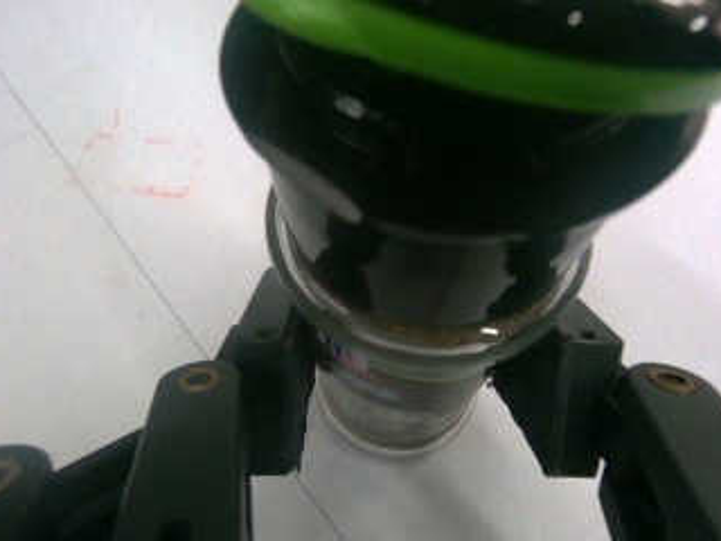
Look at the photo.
| front-most of the spot at <224, 316>, the table at <147, 163> | The spot at <224, 316>. |
| camera-to-spot at <478, 494> distance | 0.118 m. |
| the spot at <43, 366> depth (from camera) | 0.134 m. |
| depth to the spot at <665, 235> | 0.154 m. |
| the spot at <120, 183> distance from viewpoint | 0.165 m. |
